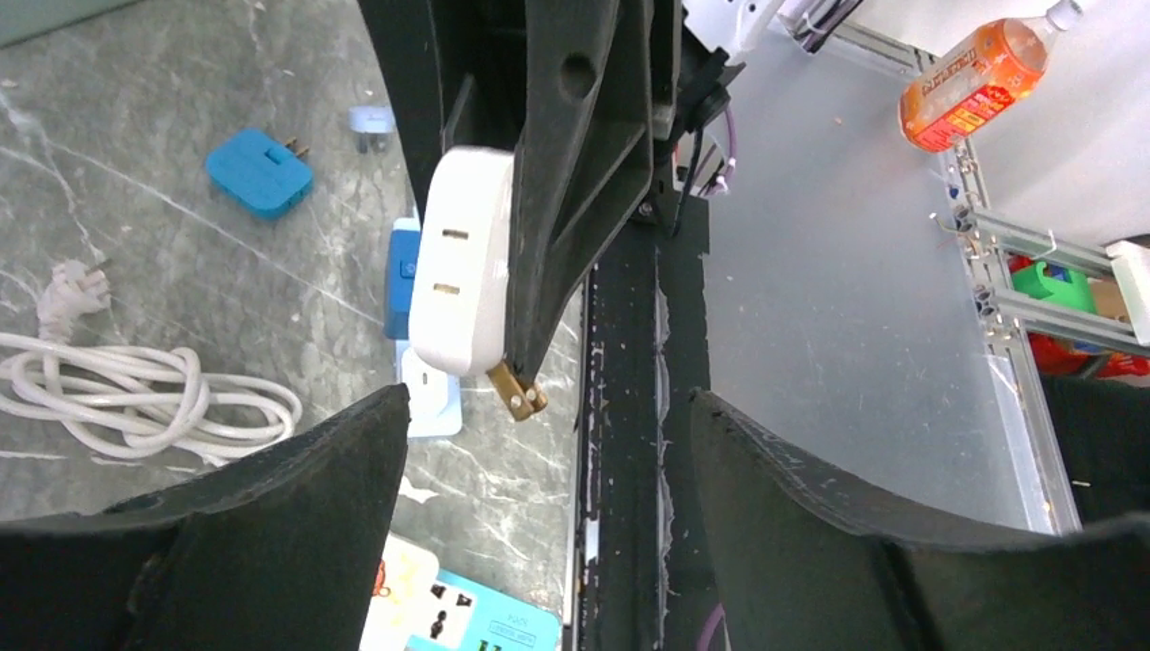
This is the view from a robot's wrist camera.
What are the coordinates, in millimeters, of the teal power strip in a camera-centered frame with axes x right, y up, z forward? (-60, -189, 378)
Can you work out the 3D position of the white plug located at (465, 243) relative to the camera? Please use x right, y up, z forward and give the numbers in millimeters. (-25, 20, 133)
